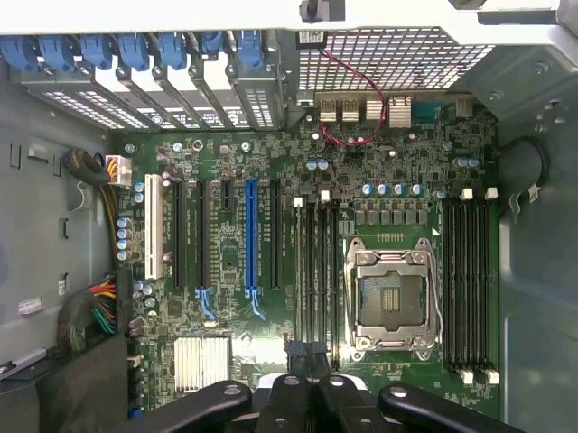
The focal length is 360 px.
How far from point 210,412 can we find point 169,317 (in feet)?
0.778

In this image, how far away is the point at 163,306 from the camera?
303 millimetres

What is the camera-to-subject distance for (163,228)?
30.2cm

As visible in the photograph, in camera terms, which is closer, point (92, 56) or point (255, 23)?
point (255, 23)

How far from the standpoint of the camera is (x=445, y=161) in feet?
0.983

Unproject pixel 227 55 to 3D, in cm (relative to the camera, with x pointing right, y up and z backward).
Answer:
(-3.3, 9.0, -19.3)

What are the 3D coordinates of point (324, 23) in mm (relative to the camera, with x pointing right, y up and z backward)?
(16, 85, -152)

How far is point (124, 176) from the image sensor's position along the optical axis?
29.1cm

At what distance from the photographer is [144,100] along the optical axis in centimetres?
23.0

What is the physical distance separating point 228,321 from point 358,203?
0.489 ft

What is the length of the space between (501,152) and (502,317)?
136 mm

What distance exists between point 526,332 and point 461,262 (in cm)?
6.7

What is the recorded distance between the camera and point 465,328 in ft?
0.971

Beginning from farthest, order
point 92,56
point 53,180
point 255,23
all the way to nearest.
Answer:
point 53,180, point 92,56, point 255,23

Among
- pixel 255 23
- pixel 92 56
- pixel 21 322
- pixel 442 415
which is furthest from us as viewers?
pixel 21 322

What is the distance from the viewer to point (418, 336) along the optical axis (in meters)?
0.294

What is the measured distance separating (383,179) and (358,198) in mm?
26

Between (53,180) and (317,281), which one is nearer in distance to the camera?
(53,180)

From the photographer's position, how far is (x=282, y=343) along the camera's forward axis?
29.9 centimetres

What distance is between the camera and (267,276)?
0.301 metres

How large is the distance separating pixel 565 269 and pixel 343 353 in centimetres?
17.0

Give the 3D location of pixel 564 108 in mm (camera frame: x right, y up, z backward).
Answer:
(168, 68, -215)
